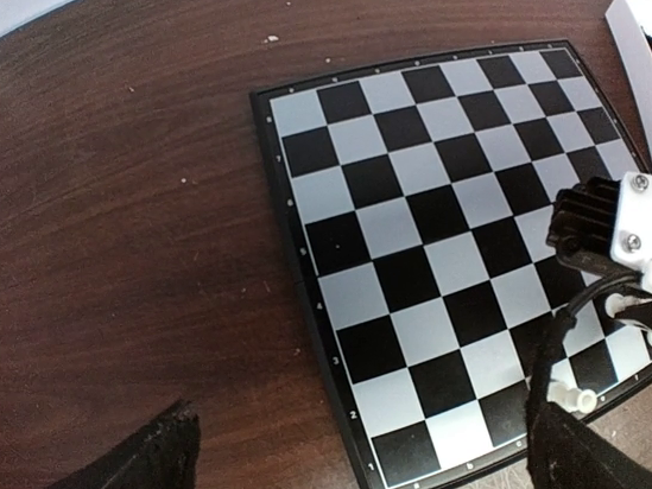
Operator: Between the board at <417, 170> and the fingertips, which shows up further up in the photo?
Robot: The board at <417, 170>
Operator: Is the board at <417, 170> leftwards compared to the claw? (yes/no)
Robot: No
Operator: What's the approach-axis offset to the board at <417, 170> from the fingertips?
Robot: Roughly 179 millimeters
